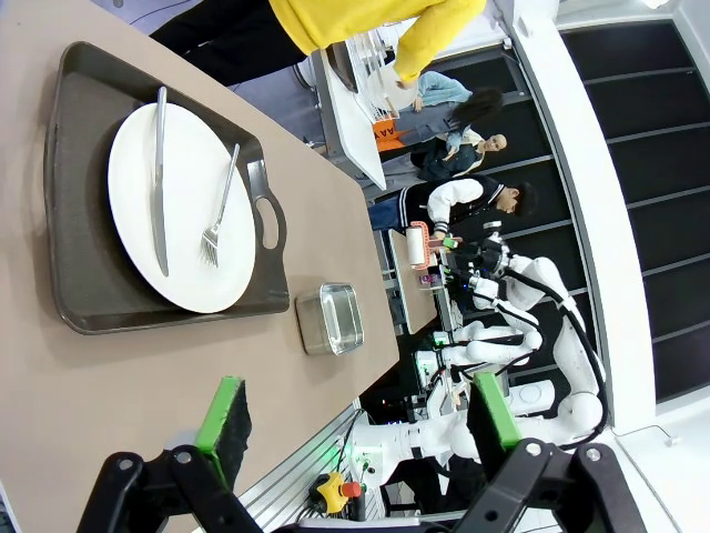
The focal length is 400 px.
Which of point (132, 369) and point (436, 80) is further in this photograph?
point (436, 80)

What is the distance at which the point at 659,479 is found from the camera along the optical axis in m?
2.525

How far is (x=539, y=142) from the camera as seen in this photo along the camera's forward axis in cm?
436.8

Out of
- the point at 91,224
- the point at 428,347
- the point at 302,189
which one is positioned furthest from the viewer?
the point at 428,347

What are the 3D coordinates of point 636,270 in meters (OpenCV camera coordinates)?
(3.217, -0.024, 3.808)

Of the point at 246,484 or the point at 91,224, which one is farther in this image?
the point at 246,484

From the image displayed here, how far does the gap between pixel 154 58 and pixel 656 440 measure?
4.934 m

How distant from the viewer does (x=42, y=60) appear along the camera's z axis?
263 mm

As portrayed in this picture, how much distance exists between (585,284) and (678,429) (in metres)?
2.117

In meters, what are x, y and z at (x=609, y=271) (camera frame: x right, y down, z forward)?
(2.883, -0.011, 3.916)

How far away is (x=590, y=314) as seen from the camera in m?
4.262

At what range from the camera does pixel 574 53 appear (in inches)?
153.28

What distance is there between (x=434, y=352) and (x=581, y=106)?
3600mm

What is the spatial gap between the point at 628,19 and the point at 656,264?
10.231 feet

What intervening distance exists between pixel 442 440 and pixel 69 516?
99.4 centimetres

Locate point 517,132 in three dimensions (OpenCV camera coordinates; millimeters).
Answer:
(2001, -1709, 4456)

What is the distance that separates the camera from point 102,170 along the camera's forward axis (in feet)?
1.106

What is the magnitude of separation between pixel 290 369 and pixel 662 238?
192.91 inches

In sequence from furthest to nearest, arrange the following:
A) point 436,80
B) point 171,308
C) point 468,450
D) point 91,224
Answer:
point 436,80, point 468,450, point 171,308, point 91,224

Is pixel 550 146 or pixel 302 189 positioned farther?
pixel 550 146

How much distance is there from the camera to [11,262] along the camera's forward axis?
0.756 feet

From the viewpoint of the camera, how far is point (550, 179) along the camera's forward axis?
4.364 meters

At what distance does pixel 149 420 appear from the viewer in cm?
33.2
